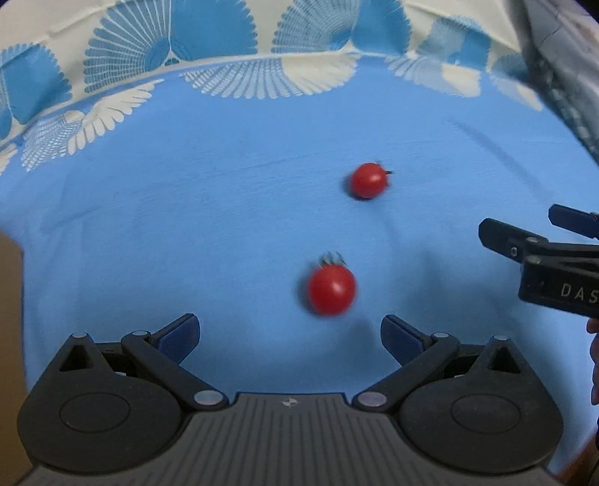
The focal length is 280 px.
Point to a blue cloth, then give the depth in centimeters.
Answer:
[187,224], 20.2 centimeters

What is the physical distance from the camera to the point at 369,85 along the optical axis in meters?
0.33

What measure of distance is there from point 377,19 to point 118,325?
56.7 centimetres

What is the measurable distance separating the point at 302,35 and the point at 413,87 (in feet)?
0.64

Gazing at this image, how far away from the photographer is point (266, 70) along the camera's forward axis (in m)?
0.33

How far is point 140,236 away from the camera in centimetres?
19.5

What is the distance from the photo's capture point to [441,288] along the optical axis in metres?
0.18

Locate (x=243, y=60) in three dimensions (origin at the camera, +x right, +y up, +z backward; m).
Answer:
(-0.075, 0.288, -0.347)

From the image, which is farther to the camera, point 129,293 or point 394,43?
point 394,43

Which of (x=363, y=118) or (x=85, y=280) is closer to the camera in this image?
(x=85, y=280)

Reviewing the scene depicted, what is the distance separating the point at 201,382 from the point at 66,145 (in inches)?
14.46

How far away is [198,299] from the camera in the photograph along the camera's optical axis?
17.2 centimetres

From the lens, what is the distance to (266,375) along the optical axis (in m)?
0.15

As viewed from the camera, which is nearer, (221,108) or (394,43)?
(221,108)

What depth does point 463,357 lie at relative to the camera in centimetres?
7.8

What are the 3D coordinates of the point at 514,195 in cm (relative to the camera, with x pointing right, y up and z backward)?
(24.8, 6.1, -23.4)

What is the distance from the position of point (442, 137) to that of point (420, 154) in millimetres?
60

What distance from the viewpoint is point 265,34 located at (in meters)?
0.34
